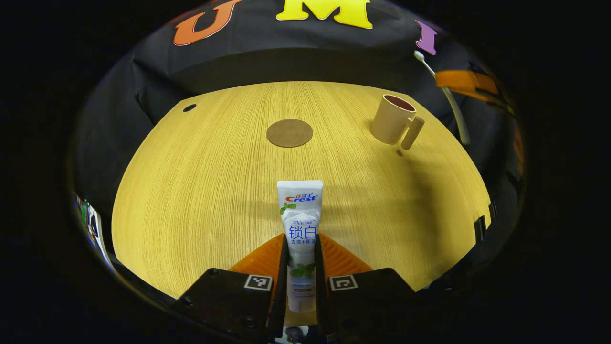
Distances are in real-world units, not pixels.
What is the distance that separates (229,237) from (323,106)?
0.43 m

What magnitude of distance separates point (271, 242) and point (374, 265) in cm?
14.9

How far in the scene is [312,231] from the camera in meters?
0.12

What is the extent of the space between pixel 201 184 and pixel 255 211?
0.12 metres

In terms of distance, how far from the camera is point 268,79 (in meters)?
0.58

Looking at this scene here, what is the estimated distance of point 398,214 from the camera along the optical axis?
0.21 metres

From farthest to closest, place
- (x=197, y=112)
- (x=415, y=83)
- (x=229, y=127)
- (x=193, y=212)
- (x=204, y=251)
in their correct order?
(x=415, y=83), (x=197, y=112), (x=229, y=127), (x=193, y=212), (x=204, y=251)

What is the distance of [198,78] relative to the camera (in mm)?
464

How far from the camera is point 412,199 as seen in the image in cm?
22.6

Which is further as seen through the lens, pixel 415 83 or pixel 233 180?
pixel 415 83

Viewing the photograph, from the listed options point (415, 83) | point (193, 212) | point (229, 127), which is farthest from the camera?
point (415, 83)

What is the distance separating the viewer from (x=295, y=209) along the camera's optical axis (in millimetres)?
124

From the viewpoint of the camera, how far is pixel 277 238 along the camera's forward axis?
131mm

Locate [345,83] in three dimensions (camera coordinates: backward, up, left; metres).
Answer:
(-0.637, 0.522, -0.210)

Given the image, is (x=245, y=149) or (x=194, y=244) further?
(x=245, y=149)

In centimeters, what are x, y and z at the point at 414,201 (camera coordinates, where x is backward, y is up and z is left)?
(-22.3, -5.8, -20.1)

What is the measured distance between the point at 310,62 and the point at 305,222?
0.74 m

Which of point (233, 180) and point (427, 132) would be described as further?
point (427, 132)

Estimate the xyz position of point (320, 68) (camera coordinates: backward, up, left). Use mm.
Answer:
(-556, 561, -74)

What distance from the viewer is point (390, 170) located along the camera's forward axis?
266 millimetres

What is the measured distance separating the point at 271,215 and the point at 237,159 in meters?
0.14

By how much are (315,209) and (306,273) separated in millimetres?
70

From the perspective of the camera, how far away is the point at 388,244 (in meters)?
0.18
